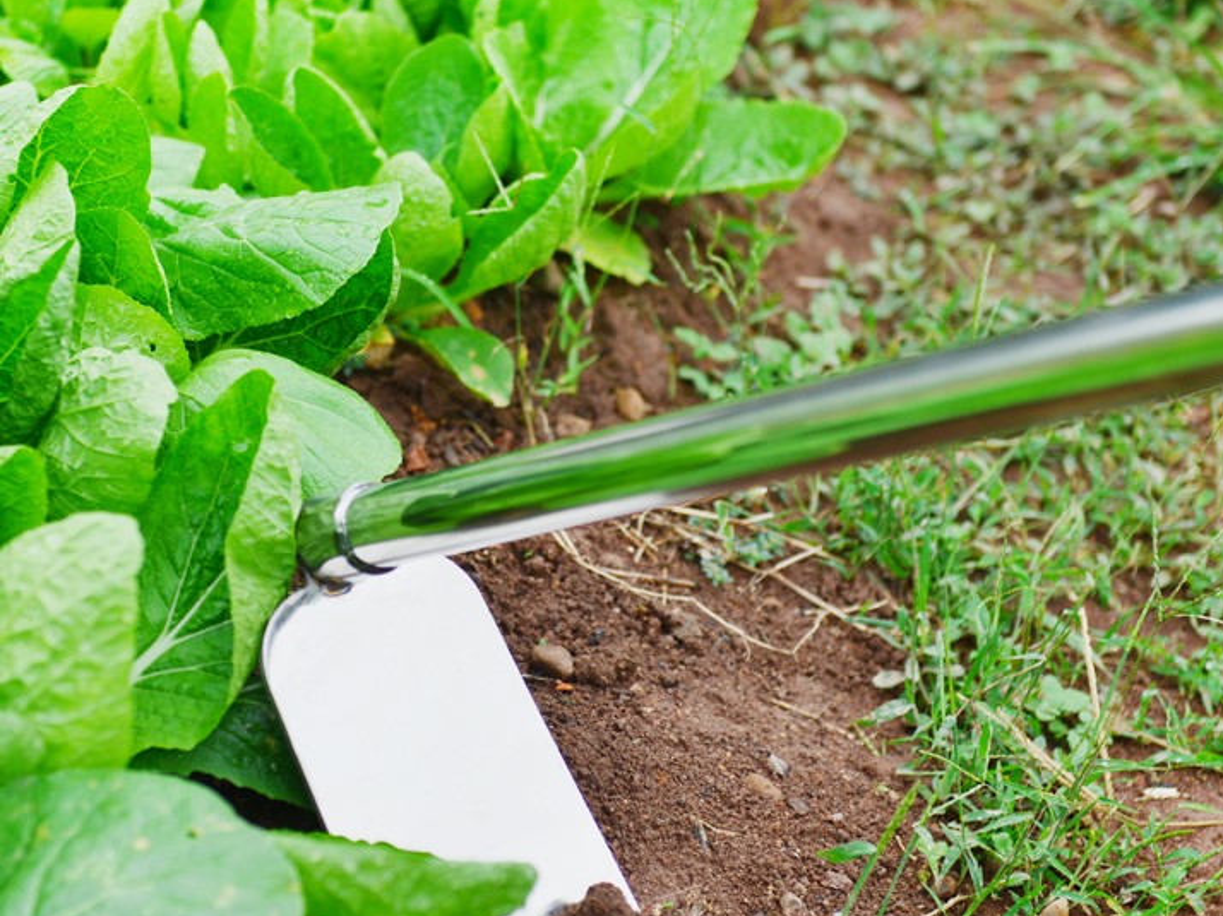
The distance from the camera to the stainless steel hoe blade at [430, 737] comes out to 886 mm.
The distance from the camera to the point at [771, 447] comes out to 751 mm.
The distance from the camera to the point at [382, 803] comes out to 862 mm.
The distance from the camera to the point at [650, 473] comes out to 774 mm.
The distance from the camera to the point at [966, 779] comes out to 965 mm.
Measured point to point, the point at [382, 803] and the stainless steel hoe blade at [430, 737] are 37 mm apart.
distance from the point at [771, 447] to the point at [650, 473] is roughly 46 mm
